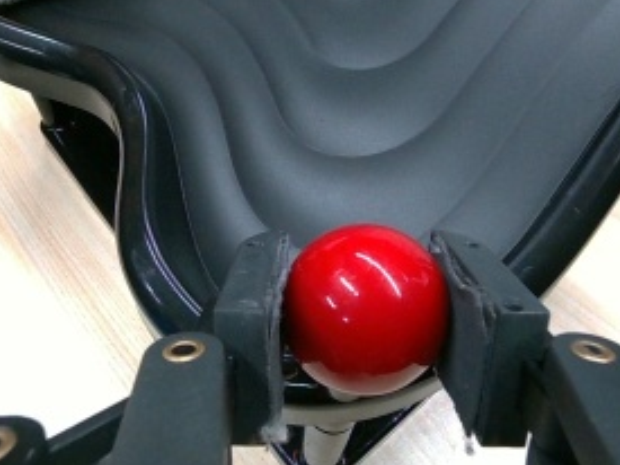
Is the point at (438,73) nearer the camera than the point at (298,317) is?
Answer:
no
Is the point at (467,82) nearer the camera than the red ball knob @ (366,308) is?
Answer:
no
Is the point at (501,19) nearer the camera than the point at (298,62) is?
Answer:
yes
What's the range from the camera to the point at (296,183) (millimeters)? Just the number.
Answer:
179
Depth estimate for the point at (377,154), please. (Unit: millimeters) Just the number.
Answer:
176
